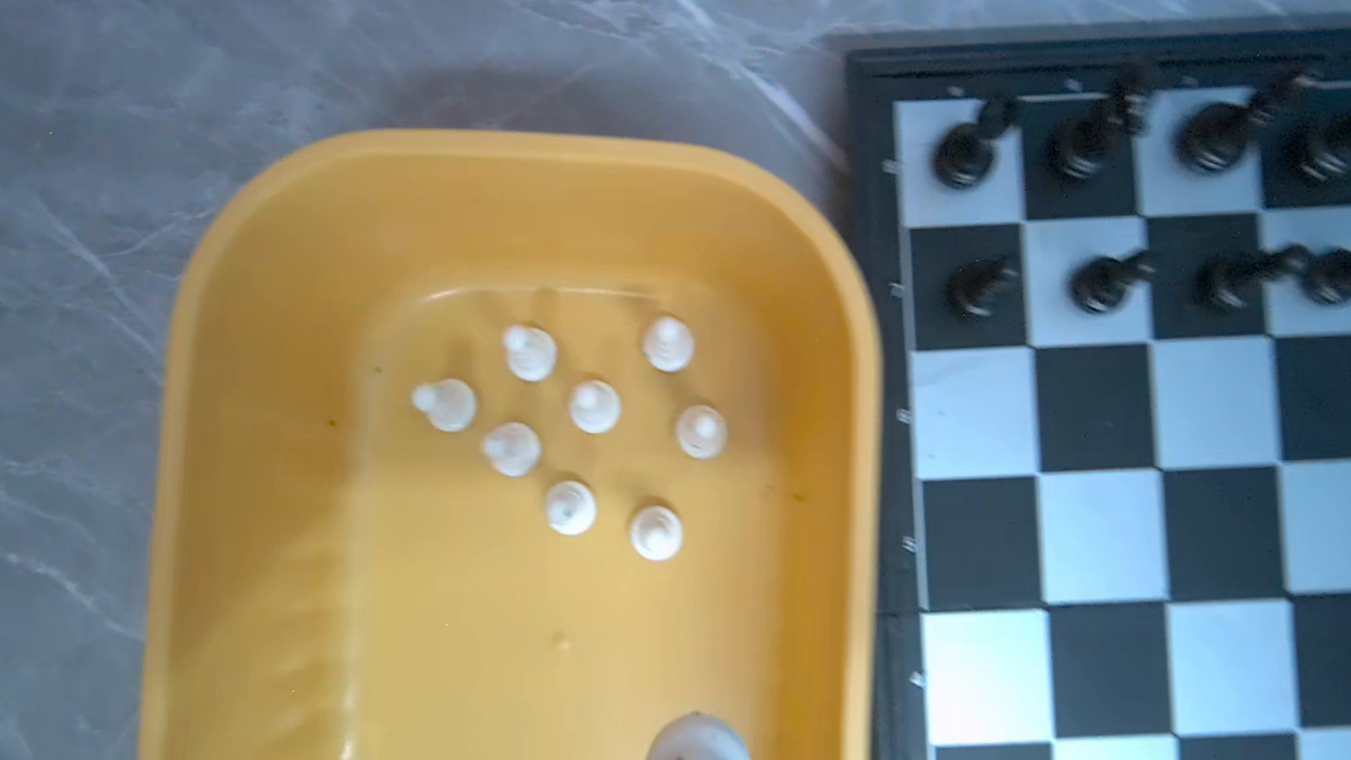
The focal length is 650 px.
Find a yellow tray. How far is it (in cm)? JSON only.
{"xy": [239, 597], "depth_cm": 16.9}
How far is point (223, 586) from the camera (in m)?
0.16
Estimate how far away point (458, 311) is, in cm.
21.1
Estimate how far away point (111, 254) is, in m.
0.22
